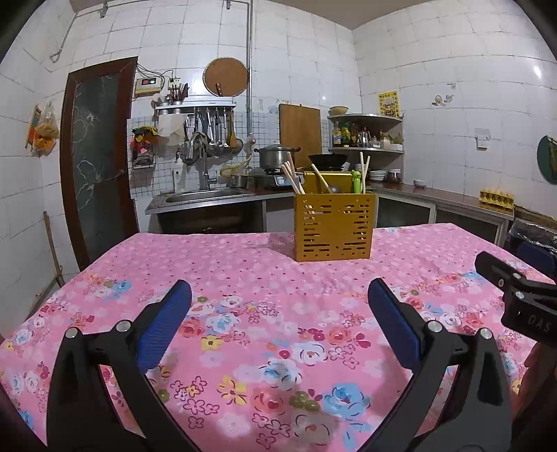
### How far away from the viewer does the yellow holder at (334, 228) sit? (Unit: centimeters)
39.3

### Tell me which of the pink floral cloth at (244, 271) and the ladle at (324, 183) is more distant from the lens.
ladle

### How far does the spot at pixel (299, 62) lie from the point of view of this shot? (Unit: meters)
1.641

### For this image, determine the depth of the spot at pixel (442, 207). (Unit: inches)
41.0

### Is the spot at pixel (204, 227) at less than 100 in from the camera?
yes

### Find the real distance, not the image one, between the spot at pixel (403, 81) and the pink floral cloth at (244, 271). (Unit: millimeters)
2290

